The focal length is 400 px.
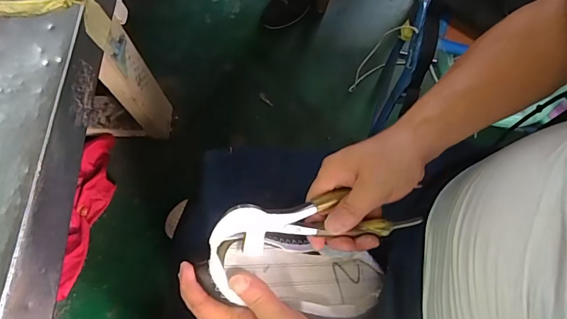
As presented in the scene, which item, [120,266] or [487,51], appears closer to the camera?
[487,51]

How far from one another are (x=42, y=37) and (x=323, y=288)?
1.270 feet

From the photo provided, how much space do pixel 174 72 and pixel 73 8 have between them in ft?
2.431

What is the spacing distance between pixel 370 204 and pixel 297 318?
112 millimetres

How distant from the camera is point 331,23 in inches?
48.67

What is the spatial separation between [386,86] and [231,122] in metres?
0.449

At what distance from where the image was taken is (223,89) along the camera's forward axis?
1.153 metres

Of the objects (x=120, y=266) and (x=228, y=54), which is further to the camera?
(x=228, y=54)

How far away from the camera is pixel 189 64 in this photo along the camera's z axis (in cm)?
116.9

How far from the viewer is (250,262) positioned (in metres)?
0.369

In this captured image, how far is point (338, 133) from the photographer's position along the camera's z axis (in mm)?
1157

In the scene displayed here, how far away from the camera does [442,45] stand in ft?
2.189

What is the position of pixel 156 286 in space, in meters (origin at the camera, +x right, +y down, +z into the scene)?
(-0.315, 0.314, 1.015)

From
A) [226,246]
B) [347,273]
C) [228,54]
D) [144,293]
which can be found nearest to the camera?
[226,246]

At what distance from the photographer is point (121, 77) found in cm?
80.1

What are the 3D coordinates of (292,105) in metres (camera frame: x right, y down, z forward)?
(0.026, -0.156, 1.164)

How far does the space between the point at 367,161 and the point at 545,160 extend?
0.149 m

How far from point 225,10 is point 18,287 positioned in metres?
1.088

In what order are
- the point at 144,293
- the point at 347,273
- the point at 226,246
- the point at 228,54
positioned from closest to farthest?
the point at 226,246, the point at 347,273, the point at 144,293, the point at 228,54

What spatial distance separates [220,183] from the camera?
0.551 m

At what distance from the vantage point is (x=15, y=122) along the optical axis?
15.33 inches

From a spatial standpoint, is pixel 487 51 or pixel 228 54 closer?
pixel 487 51

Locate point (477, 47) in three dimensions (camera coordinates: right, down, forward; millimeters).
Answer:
(191, -111, 394)
